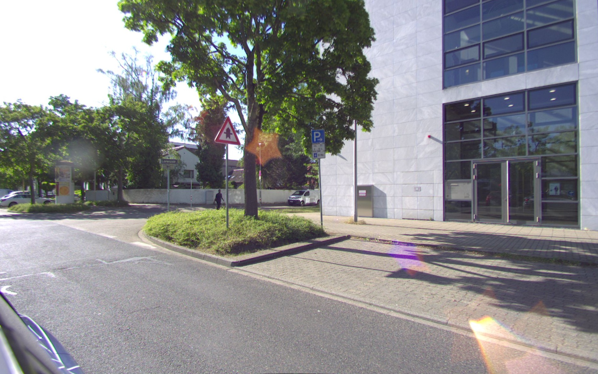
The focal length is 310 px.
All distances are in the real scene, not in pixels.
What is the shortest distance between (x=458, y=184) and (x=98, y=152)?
79.3ft

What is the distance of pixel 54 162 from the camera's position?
104ft

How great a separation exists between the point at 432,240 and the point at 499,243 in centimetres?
160

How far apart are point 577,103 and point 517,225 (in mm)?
4732

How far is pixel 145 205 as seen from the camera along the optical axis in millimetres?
31857

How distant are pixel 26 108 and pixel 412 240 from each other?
31.6 m

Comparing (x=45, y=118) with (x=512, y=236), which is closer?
(x=512, y=236)

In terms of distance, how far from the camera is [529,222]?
12.0 meters

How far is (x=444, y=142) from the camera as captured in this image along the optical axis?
14072 mm

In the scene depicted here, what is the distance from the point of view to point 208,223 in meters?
9.18

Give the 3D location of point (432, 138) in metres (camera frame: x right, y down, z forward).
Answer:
(6.41, -2.15, 14.38)

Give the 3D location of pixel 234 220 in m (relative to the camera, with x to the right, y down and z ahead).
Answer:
(-1.73, 0.98, 9.00)

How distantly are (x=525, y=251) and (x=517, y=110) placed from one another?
785 centimetres

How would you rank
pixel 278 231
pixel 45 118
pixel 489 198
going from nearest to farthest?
pixel 278 231 → pixel 489 198 → pixel 45 118

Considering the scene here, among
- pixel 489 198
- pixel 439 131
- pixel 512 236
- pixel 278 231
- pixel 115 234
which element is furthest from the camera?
pixel 439 131

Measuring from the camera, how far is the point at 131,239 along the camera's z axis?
9804mm

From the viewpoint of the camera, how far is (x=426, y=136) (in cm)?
1456

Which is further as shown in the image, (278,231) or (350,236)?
(350,236)

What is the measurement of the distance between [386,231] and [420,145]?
617 cm

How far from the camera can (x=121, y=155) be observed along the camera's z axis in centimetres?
2611

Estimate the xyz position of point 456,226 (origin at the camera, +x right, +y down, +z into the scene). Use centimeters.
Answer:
(629, 151, 1204)

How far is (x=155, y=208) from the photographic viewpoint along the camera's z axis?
90.7 feet
